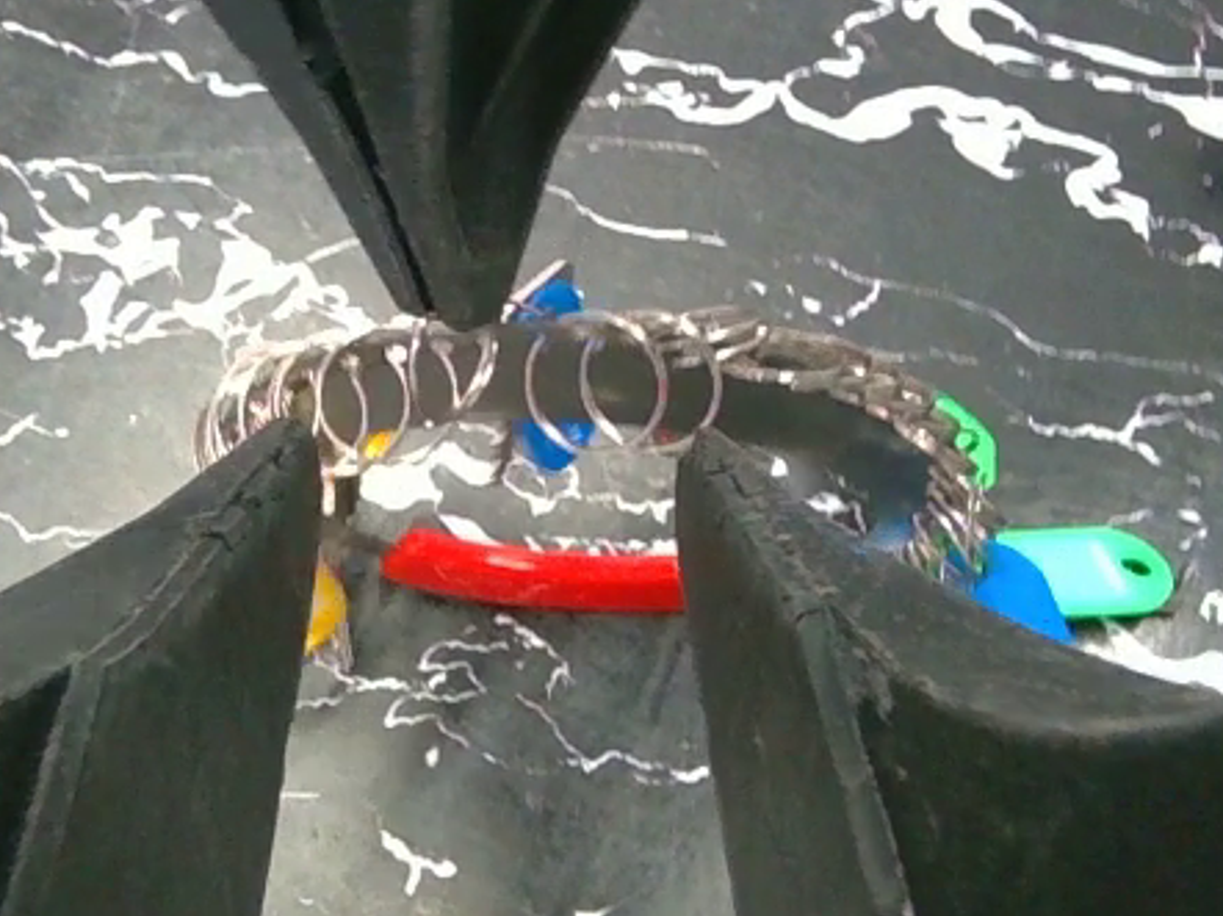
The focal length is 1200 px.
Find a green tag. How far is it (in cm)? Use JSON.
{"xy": [1099, 565], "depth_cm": 24.0}
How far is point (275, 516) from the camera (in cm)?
11.8
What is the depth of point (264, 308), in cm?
30.6
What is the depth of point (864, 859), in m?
0.07
